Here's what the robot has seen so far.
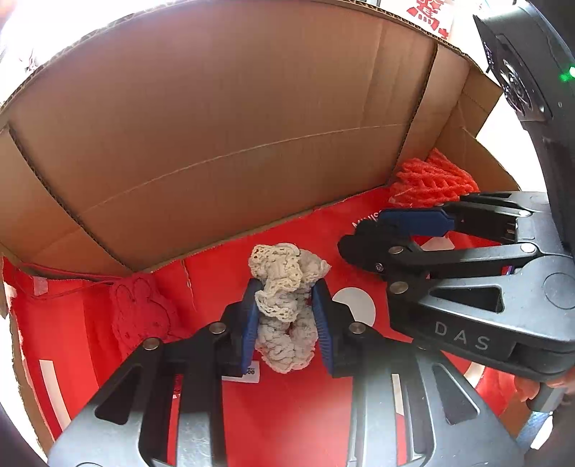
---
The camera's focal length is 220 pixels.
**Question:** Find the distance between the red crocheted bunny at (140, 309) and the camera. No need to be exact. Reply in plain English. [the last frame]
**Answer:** Approximately 9 cm.

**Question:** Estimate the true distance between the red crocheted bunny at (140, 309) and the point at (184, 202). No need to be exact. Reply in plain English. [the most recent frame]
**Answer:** Best guess: 6 cm.

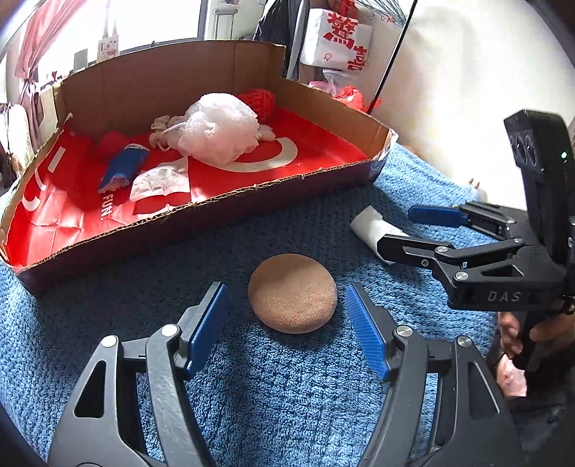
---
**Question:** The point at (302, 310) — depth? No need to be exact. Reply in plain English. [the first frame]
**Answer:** Roughly 11 cm from the viewpoint.

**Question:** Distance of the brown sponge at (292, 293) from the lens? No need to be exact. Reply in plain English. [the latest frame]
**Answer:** Somewhere near 13 cm.

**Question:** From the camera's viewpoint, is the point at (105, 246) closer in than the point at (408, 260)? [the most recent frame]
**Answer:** yes

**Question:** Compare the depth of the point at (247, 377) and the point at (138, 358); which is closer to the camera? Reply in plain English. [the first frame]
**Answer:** Pretty sure it's the point at (138, 358).

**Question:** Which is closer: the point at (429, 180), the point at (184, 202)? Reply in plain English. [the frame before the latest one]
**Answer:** The point at (184, 202), it seems.

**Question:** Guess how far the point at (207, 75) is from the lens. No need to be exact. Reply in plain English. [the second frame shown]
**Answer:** It's about 27 cm away.

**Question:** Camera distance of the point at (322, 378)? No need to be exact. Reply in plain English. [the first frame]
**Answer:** That's 10 cm.

